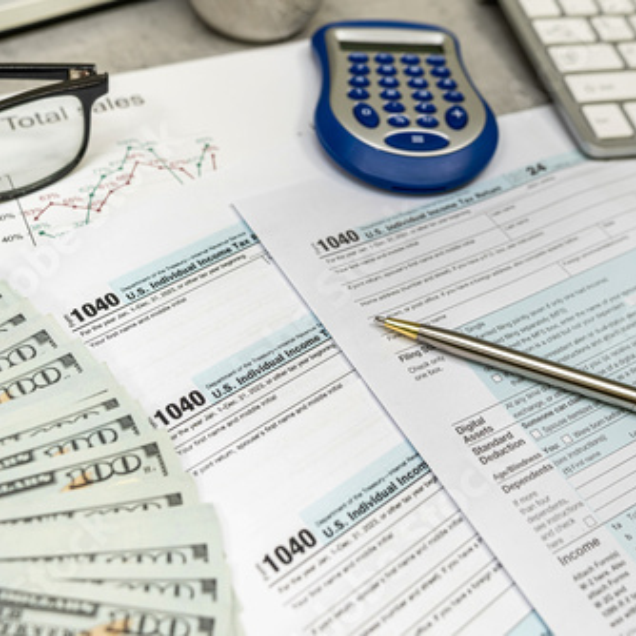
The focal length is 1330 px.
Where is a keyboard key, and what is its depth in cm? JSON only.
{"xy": [612, 86], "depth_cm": 55.5}
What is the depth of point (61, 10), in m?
0.542
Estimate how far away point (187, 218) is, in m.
0.490
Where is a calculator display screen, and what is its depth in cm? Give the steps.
Position in the image: (393, 48)
Edges: (339, 46), (444, 50)
Apparent size = √((444 - 339)² + (50 - 46)²) = 105 px
Physical size ≈ 4.3 cm
Distance from the camera = focal length · physical size / apparent size = 1330 · 4.3 / 105 = 54.5 cm
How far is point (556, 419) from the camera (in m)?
0.460
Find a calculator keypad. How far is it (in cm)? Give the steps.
Position in the image: (410, 103)
Edges: (349, 71), (465, 128)
Apparent size = √((465 - 349)² + (128 - 71)²) = 129 px
Physical size ≈ 5.1 cm
Distance from the camera = focal length · physical size / apparent size = 1330 · 5.1 / 129 = 52.6 cm
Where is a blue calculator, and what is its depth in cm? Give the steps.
Position in the image: (400, 107)
Edges: (320, 29), (473, 176)
Apparent size = √((473 - 320)² + (176 - 29)²) = 212 px
Physical size ≈ 8.3 cm
Distance from the camera = focal length · physical size / apparent size = 1330 · 8.3 / 212 = 52.1 cm
